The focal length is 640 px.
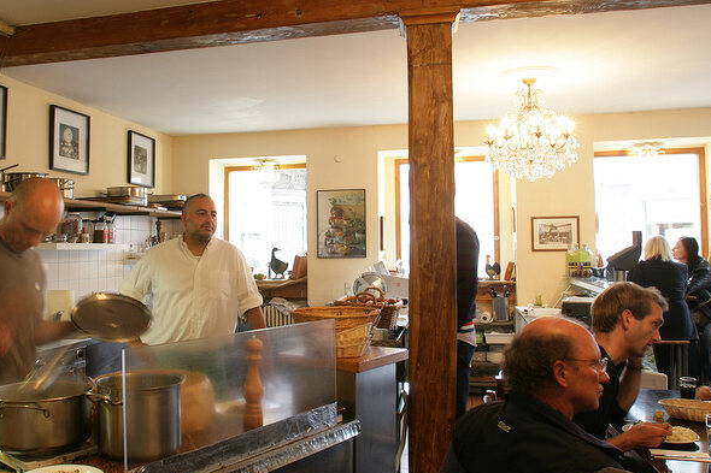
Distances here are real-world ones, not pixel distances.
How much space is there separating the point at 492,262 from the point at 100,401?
6246mm

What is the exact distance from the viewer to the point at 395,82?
5.40 metres

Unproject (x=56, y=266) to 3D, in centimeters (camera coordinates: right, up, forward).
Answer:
(-246, -25, 496)

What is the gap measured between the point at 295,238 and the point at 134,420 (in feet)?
20.9

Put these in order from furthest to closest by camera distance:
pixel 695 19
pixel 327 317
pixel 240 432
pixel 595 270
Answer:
pixel 595 270, pixel 695 19, pixel 327 317, pixel 240 432

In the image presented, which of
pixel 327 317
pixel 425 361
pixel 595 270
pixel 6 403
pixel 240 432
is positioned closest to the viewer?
pixel 6 403

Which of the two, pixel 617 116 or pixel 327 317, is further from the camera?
pixel 617 116

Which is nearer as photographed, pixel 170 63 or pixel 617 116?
pixel 170 63

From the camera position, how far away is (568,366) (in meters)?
1.85

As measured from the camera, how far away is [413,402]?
329cm

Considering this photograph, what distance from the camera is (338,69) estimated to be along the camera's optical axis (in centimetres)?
493

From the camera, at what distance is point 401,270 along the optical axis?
729 centimetres

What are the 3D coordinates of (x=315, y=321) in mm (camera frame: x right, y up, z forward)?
(-164, -327, 2445)

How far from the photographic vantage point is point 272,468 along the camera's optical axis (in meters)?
2.08

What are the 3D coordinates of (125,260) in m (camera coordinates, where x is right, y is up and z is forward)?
(-2.26, -0.24, 6.03)

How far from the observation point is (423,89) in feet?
10.9

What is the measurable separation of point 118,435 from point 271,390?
1.95 ft

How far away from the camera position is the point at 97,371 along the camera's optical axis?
11.1ft

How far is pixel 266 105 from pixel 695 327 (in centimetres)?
423

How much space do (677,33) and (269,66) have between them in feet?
9.04

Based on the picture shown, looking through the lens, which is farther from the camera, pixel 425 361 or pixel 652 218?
pixel 652 218

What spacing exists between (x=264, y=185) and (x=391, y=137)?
5.99 ft

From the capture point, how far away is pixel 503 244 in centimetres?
742
